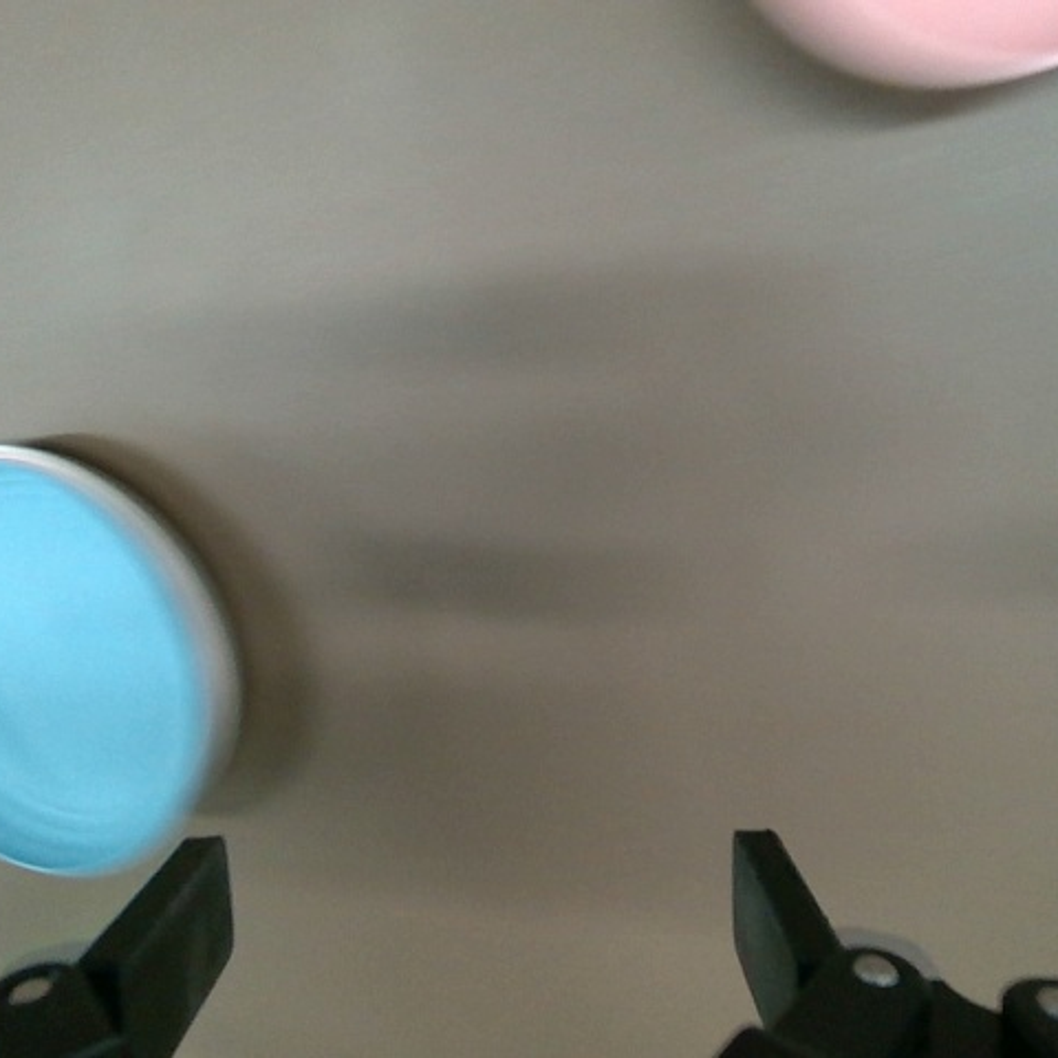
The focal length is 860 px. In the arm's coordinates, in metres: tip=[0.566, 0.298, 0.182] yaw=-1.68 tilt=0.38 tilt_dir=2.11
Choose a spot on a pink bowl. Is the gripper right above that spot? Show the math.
Pink bowl: at (900, 42)
Where the gripper would land: (651, 536)
Gap right in the picture ≈ 0.068 m
Gap up in the picture ≈ 0.158 m
Picture right, in the arm's axes = (cos(yaw), sin(yaw)) = (cos(-1.68), sin(-1.68)) = (-0.109, -0.994)
Picture up, in the arm's axes = (-sin(yaw), cos(yaw)) = (0.994, -0.109)
Move = gap right × picture right + gap up × picture up = 0.068 × (-0.109, -0.994) + 0.158 × (0.994, -0.109) = (0.150, -0.085) m
Target = tip + move = (0.566, 0.298) + (0.150, -0.085) = (0.716, 0.213) m
Length of the move = √(0.150² + (-0.085)²) = 0.172 m
Lined up (within 0.02 m)? 0.172 ≥ 0.02, so no
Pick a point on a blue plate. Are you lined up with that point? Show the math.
Blue plate: at (42, 662)
Where the gripper would land: (651, 536)
Gap right in the picture ≈ -0.272 m
Gap up in the picture ≈ -0.074 m
Picture right, in the arm's axes = (cos(yaw), sin(yaw)) = (cos(-1.68), sin(-1.68)) = (-0.109, -0.994)
Picture up, in the arm's axes = (-sin(yaw), cos(yaw)) = (0.994, -0.109)
Move = gap right × picture right + gap up × picture up = -0.272 × (-0.109, -0.994) + (-0.074) × (0.994, -0.109) = (-0.044, 0.278) m
Target = tip + move = (0.566, 0.298) + (-0.044, 0.278) = (0.522, 0.576) m
Length of the move = √((-0.044)² + 0.278²) = 0.281 m
Lined up (within 0.02 m)? 0.281 ≥ 0.02, so no
